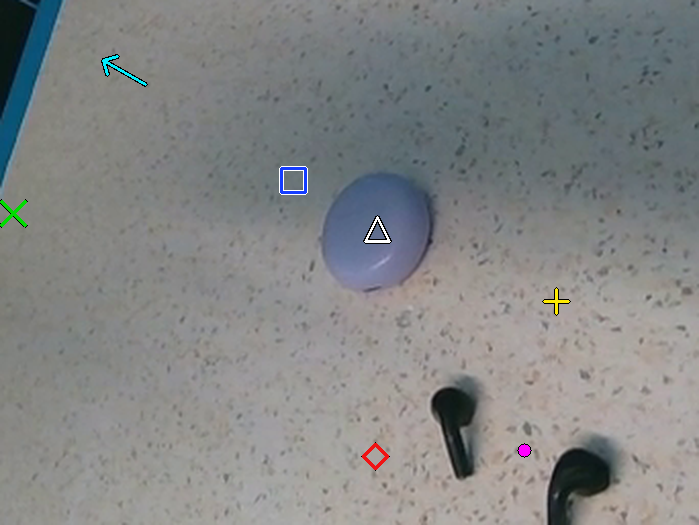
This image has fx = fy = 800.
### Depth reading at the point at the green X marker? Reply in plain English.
Around 61.9 cm.

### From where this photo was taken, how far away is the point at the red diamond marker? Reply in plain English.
I'd estimate 30.8 cm.

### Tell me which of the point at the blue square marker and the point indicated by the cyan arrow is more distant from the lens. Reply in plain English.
I'd go with the point indicated by the cyan arrow.

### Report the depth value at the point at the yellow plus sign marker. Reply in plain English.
I'd say 27.7 cm.

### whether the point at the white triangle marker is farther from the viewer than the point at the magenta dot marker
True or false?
True.

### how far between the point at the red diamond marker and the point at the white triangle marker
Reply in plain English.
Straight line: 8.9 cm.

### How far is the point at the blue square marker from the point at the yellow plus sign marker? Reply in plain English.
It comes to 16.3 cm.

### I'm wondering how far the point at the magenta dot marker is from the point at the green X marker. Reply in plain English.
That's roughly 48.7 cm.

